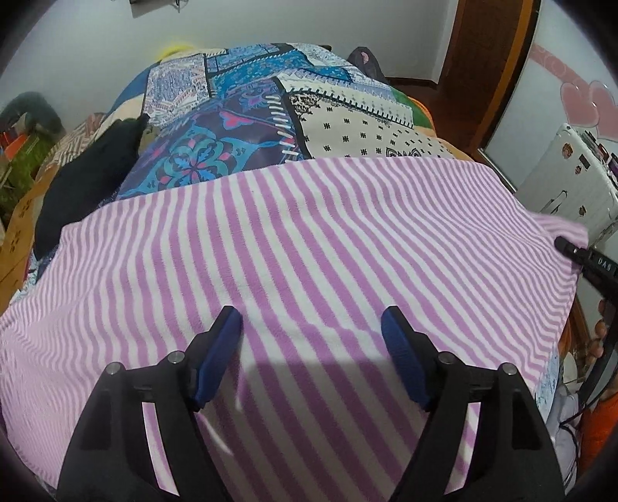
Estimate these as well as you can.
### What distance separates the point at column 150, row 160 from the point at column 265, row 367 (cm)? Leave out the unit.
22.5

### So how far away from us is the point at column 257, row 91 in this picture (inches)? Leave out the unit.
8.6

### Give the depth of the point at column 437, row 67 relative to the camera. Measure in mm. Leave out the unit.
1480

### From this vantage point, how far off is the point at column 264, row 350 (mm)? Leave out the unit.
107

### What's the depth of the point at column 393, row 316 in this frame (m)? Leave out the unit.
0.103

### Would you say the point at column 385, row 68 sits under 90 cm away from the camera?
no

